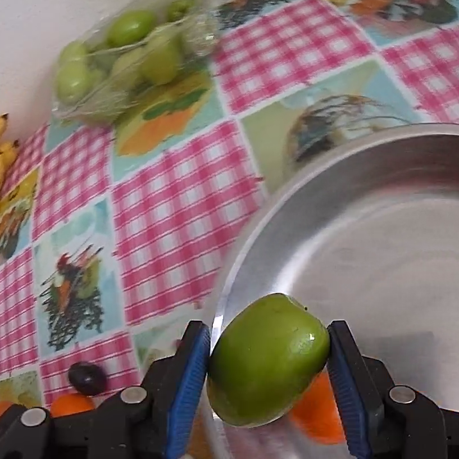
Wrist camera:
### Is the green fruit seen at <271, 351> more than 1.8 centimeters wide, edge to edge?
yes

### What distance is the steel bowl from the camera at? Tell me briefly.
17.9 centimeters, roughly.

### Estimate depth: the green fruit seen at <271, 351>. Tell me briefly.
10.1 centimeters.

